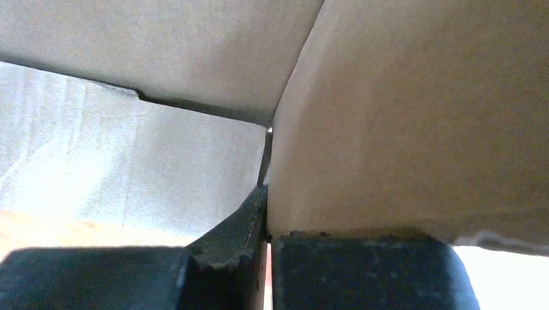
Identify the one closer to the camera: point (47, 171) or point (349, 215).

point (349, 215)

What's the camera depth reading for point (17, 299) (millimeters)? A rough figure will do. Spell it out.

thirty-two millimetres

distance from point (222, 236) to point (17, 299) (millimeters)? A rough figure will do. Spell it out.

fifty-six millimetres

Please tell me the depth of point (128, 178) as seen from the camera. [millimeters] A rough figure will do. Spell it out.

one hundred sixty-three millimetres

